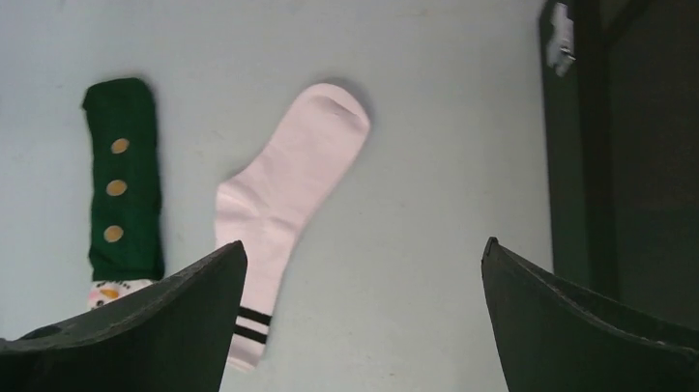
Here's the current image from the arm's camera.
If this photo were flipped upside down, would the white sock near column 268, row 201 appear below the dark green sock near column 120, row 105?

No

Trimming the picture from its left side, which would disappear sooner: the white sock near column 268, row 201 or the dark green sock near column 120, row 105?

The dark green sock

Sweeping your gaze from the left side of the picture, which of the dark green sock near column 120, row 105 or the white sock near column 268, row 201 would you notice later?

The white sock

